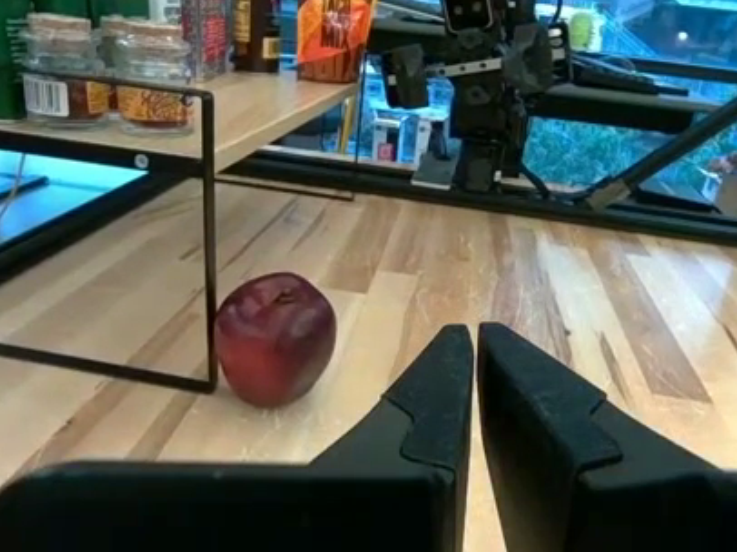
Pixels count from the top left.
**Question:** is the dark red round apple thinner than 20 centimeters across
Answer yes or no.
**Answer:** Yes

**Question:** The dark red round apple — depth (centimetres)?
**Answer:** 33.0

